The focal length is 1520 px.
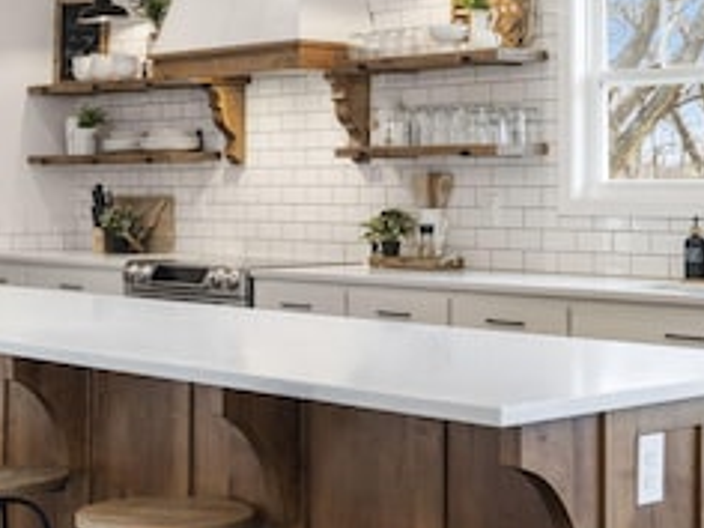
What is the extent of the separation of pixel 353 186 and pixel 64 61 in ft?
6.87

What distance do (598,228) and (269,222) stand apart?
1.80m

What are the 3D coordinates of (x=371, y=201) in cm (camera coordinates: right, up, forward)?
(8, 27, 660)

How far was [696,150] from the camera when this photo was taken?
224 inches

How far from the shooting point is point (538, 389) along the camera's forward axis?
258 cm

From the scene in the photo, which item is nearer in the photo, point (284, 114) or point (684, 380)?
point (684, 380)

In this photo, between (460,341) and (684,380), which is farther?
(460,341)

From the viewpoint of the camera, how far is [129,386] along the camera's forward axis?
3.58 metres

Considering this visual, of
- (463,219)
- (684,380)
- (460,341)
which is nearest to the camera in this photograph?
(684,380)

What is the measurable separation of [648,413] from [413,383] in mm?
451

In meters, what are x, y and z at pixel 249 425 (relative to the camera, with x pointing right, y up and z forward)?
(-0.21, -0.32, 3.09)

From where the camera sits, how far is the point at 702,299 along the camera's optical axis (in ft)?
15.4

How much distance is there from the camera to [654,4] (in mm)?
5749

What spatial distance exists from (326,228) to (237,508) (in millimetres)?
3680

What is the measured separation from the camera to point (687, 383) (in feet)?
9.01

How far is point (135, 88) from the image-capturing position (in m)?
7.45

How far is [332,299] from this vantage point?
585 centimetres

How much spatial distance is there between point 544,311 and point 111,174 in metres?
3.41

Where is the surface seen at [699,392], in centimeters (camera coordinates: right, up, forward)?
(61, -22, 276)

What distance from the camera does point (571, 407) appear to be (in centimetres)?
251

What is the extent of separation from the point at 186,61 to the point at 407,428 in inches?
158

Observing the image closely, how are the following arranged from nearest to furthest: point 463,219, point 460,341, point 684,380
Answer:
point 684,380, point 460,341, point 463,219
